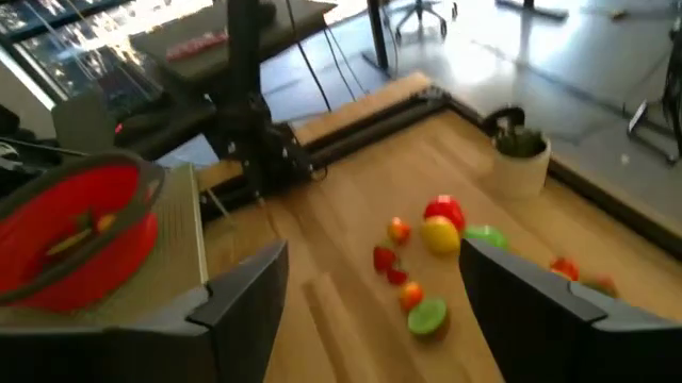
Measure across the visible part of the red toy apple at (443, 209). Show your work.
Actual size ~ 5.4 cm
Edges: (428, 203), (464, 217)
Apparent size = sqrt((464 - 428)**2 + (217 - 203)**2) = 39 px
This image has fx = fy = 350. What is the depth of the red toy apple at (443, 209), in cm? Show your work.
Distance from the camera = focal length * actual size / apparent size = 350 * 5.4 / 39 = 48.5 cm
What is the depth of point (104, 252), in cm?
31.9
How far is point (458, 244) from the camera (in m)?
0.463
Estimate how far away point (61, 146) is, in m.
0.858
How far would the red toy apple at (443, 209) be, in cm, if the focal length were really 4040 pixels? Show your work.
Distance from the camera = focal length * actual size / apparent size = 4040 * 5.4 / 39 = 559.4 cm
